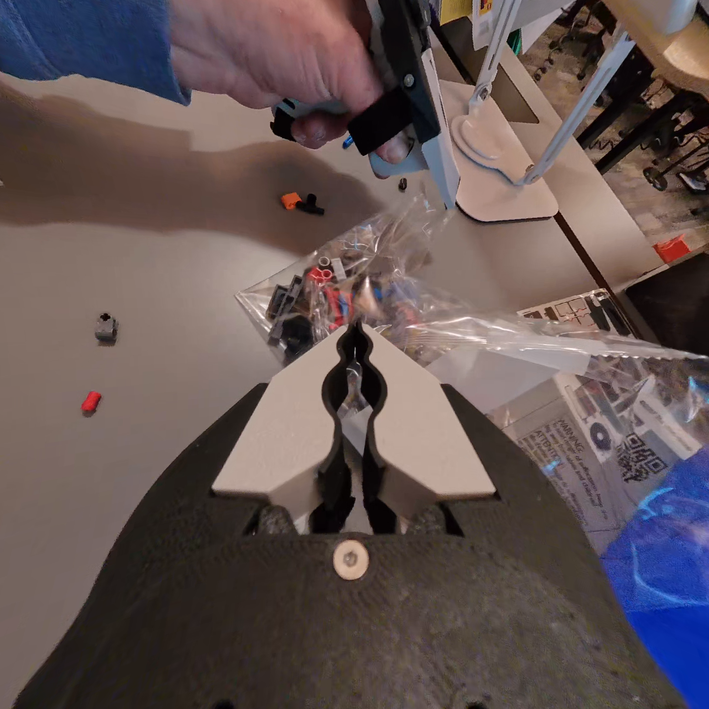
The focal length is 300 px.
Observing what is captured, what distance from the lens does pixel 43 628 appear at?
0.127 meters

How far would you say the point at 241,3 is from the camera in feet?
0.501

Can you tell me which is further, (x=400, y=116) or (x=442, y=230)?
(x=442, y=230)

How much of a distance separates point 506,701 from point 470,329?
17.4cm

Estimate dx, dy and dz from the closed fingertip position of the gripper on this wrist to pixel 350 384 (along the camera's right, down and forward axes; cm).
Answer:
(-0.3, 3.5, 4.4)

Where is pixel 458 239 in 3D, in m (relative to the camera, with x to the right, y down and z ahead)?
(0.105, -0.117, 0.301)

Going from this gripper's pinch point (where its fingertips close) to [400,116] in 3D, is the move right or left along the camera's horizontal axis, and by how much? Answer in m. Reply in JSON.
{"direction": "right", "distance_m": 0.029}

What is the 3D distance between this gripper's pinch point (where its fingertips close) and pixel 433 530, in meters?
0.108

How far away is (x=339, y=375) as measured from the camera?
10.6 centimetres

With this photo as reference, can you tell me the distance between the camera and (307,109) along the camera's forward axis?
218 millimetres

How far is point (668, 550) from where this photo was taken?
160 millimetres

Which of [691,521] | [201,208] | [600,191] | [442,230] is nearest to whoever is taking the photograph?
[691,521]

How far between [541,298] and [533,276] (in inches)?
1.07

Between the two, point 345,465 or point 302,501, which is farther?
point 345,465

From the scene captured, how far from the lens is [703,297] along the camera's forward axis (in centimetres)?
31.0

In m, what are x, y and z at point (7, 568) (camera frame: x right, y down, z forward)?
(-0.151, 0.093, 0.129)

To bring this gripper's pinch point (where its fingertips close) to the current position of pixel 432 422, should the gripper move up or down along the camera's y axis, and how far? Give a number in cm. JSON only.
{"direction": "down", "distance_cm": 3.3}

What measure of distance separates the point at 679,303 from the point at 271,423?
0.459 m

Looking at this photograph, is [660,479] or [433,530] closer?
[433,530]

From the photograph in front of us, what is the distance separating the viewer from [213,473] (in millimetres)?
67

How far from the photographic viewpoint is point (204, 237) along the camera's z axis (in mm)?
214

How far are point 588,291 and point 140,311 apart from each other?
1.417 ft

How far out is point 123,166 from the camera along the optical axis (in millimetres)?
213

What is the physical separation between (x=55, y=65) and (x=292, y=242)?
0.153 meters

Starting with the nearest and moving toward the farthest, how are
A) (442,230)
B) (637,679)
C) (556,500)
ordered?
(637,679) < (556,500) < (442,230)

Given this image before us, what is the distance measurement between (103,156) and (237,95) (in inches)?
4.16

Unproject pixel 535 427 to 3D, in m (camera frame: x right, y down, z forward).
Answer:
(0.098, 0.039, 0.162)
